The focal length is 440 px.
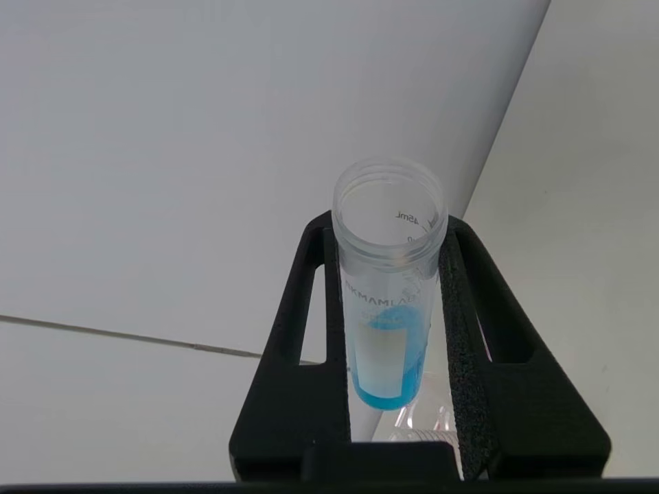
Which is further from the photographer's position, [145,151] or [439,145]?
[439,145]

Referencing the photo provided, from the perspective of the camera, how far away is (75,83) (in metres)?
0.279

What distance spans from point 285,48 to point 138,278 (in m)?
0.197

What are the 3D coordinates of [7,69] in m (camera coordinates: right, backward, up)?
(-0.188, -0.267, 0.104)

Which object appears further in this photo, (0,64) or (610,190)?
(610,190)

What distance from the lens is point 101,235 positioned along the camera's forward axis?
306mm

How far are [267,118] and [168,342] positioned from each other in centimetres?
18.5

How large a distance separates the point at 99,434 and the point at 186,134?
233 millimetres

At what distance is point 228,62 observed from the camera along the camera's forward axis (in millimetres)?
310

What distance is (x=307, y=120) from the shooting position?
1.125ft

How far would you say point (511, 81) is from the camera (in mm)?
412

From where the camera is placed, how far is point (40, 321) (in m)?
0.306

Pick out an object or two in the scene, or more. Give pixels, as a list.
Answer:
- clear test tube [389, 328]

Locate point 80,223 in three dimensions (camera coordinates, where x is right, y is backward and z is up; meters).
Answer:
(-0.163, -0.299, 0.016)

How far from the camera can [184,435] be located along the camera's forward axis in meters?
0.370

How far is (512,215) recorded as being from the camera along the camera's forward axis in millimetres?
385

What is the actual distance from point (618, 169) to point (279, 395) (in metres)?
0.332

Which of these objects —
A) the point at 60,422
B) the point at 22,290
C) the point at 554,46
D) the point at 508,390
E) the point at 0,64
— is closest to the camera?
the point at 508,390
